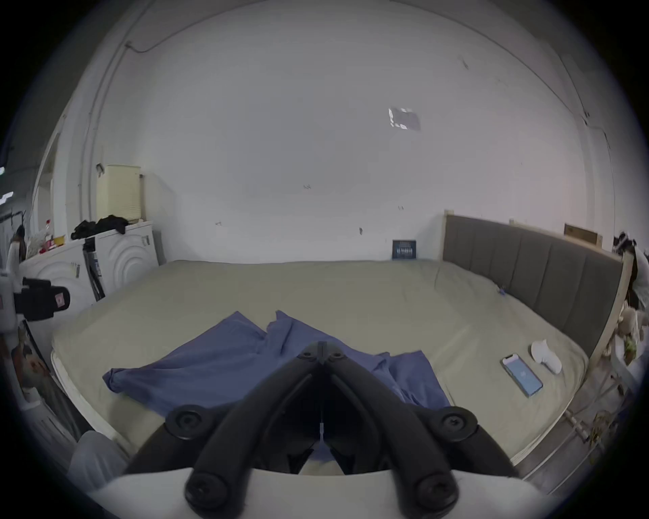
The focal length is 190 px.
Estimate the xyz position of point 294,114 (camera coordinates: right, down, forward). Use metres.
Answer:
(-0.198, -0.944, 1.009)

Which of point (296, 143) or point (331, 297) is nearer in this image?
point (331, 297)

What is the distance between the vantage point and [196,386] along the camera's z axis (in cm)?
28.8

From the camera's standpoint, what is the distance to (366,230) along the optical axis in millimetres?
1220

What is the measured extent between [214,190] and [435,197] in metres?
1.545

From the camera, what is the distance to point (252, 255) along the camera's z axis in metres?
1.266

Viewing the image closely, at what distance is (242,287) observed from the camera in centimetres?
79.3

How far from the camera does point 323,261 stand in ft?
3.859

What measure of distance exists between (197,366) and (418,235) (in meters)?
1.359

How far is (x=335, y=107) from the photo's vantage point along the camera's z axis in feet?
3.264

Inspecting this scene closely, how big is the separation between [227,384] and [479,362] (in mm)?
586

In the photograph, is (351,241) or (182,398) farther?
(351,241)

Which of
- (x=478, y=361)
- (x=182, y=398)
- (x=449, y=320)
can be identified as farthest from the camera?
(x=449, y=320)

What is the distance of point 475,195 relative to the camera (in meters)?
1.131

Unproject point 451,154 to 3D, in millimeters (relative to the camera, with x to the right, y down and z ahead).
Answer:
(921, -761, 1058)

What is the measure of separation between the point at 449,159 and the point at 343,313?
1.311m

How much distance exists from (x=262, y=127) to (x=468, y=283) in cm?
147.9

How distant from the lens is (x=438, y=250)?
125.0cm

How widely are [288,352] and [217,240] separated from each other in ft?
3.685

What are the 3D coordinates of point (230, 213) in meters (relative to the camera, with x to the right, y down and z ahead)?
(-0.641, -0.320, 1.189)

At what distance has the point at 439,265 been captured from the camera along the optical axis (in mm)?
997

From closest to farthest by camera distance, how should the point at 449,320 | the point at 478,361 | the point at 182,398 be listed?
the point at 182,398 → the point at 478,361 → the point at 449,320

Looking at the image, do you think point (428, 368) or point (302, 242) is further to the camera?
point (302, 242)
